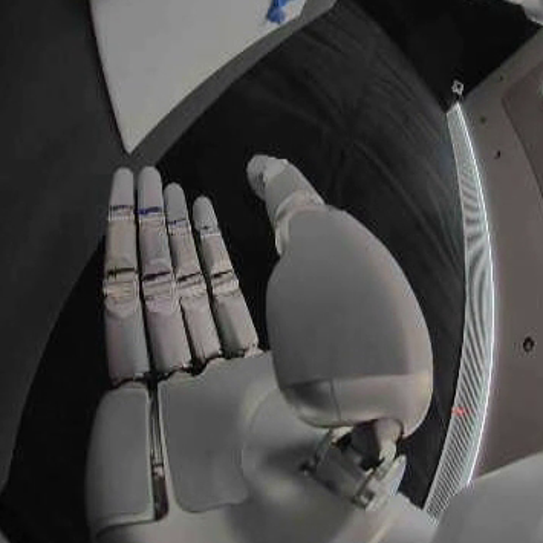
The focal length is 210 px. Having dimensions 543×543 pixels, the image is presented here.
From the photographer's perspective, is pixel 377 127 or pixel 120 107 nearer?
pixel 120 107

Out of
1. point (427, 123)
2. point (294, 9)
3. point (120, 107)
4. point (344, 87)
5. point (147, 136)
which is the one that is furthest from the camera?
point (427, 123)

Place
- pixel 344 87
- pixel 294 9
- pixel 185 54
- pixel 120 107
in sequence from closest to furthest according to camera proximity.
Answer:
1. pixel 120 107
2. pixel 185 54
3. pixel 294 9
4. pixel 344 87

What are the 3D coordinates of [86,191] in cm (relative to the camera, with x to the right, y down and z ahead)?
(-14.7, -4.5, 11.7)

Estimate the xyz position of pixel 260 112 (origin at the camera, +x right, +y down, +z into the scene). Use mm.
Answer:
(-38, -487, 688)

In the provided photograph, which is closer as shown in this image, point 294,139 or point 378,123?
point 294,139

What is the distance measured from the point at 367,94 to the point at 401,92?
613mm

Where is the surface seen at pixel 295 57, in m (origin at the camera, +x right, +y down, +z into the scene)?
(0.140, -0.881, 0.822)

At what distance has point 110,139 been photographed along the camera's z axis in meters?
0.12

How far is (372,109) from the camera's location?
1001 millimetres

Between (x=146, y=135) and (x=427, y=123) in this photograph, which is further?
(x=427, y=123)

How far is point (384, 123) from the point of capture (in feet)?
3.38

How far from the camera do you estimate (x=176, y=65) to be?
0.397 feet

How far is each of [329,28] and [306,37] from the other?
372 mm

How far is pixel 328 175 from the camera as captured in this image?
774mm

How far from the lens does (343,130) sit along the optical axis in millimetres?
856

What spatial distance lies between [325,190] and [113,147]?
2.416 ft

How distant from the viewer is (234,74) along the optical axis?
0.789ft

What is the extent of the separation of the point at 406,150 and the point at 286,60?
2.895ft

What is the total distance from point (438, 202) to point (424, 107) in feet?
3.14

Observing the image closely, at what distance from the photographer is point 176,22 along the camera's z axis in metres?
0.09

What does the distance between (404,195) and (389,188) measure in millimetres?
145

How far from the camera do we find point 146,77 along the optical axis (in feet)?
0.33
